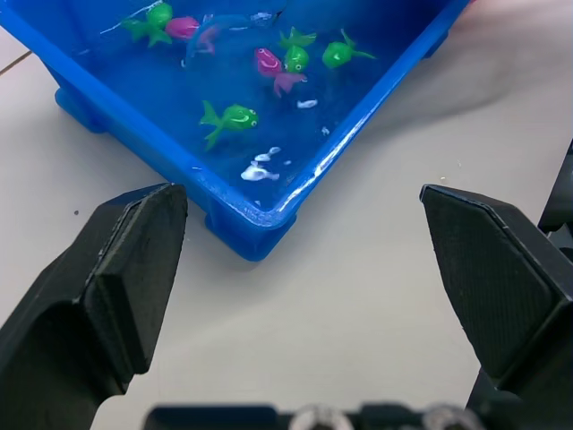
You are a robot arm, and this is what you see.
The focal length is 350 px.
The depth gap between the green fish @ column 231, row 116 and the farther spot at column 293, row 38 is 0.04 m.
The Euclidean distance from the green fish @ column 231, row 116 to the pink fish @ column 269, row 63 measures 0.05 m.
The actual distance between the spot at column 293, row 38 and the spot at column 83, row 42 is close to 0.15 m.
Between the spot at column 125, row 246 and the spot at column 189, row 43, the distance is 0.24 m.
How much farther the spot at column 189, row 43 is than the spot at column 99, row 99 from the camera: 0.09 m.
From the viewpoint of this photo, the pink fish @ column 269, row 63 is 0.25 m away.
